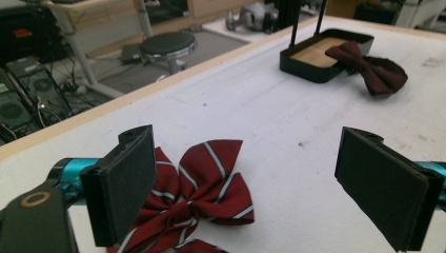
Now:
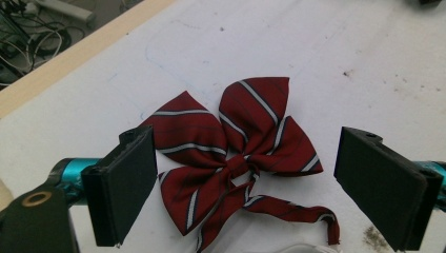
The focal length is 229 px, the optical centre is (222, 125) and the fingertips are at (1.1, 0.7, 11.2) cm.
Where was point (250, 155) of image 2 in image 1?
[193, 201]
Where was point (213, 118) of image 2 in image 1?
[173, 169]
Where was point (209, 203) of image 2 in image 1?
[142, 239]
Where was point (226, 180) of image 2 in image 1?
[166, 221]
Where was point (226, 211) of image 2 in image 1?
[155, 248]
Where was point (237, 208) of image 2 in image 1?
[167, 247]
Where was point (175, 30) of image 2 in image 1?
[167, 103]
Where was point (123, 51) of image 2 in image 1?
[122, 114]
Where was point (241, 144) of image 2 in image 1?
[189, 192]
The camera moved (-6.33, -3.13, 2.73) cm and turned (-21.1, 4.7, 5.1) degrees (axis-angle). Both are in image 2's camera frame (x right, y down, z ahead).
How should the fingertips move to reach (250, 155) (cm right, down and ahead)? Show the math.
Match in image 1: (193, 201)
Lens distortion: small
Corrected for the turn = (193, 201) rotated by (21.1, -4.7, -5.1) degrees = (178, 117)
Shift in x = 178 - 250 = -72 px
Pixels from centre = 178 - 222 = -44 px
Depth = (focal length * move right - pixels from centre * move ahead) / shift = (229 * (-6.33) - (-44) * 2.73) / (-72) = (-1449.57 - (-120.12)) / (-72) = -1329.45 / (-72) = 18.5 cm
Right of the camera = (x - centre x) * depth / focal length = (250 - 222) * 18.5 / 229 = 2.3 cm
Down from the camera = (y - centre y) * depth / focal length = (155 - 125) * 18.5 / 229 = 2.4 cm
From the fingertips = (right, down, depth) - fingertips = (2.3, 2.4, 18.5) - (1.1, 0.7, 11.2) = (1.2, 1.7, 7.3) cm
Between the fingers? no
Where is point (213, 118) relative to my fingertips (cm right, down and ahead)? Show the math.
Match in image 1: (173, 169)
Lens distortion: small
Corrected for the turn = (173, 169) rotated by (21.1, -4.7, -5.1) degrees = (154, 89)
Shift in x = 154 - 213 = -59 px
Pixels from centre = 154 - 222 = -68 px
Depth = (focal length * move right - pixels from centre * move ahead) / shift = (229 * (-6.33) - (-68) * 2.73) / (-59) = (-1449.57 - (-185.64)) / (-59) = -1263.93 / (-59) = 21.4 cm
Right of the camera = (x - centre x) * depth / focal length = (213 - 222) * 21.4 / 229 = -0.8 cm
Down from the camera = (y - centre y) * depth / focal length = (118 - 125) * 21.4 / 229 = -0.7 cm
From the fingertips = (right, down, depth) - fingertips = (-0.8, -0.7, 21.4) - (1.1, 0.7, 11.2) = (-1.9, -1.4, 10.2) cm
Between the fingers? no
